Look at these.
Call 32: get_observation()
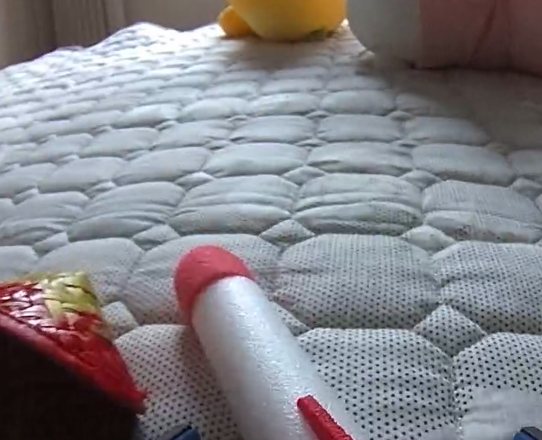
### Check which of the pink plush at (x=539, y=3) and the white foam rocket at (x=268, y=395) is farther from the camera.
The pink plush is deeper.

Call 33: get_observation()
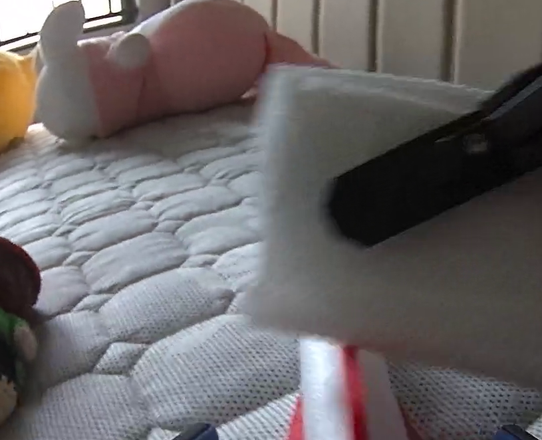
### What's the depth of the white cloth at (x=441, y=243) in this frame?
I'd say 112mm.

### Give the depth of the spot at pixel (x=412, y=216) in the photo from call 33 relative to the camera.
It's about 101mm away.

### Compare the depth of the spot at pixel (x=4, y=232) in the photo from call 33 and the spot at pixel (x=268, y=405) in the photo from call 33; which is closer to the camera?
Looks like the spot at pixel (x=268, y=405) in the photo from call 33.

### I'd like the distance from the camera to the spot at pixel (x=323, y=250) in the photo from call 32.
It's about 234mm away.

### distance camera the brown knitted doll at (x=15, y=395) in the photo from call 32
It's roughly 108mm from the lens.

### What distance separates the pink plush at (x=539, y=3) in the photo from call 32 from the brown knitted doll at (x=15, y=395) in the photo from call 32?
578mm

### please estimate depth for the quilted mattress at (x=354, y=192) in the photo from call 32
Approximately 287mm.

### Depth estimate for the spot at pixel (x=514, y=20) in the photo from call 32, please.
The spot at pixel (x=514, y=20) in the photo from call 32 sits about 487mm away.

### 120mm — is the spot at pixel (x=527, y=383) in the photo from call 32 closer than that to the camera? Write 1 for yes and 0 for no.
0

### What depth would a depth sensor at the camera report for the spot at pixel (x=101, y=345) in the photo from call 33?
230mm from the camera.

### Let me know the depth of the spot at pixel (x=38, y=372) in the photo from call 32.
Depth: 113mm.

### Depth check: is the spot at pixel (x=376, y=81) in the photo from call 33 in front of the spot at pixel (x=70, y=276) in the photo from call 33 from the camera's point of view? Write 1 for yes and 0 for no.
1

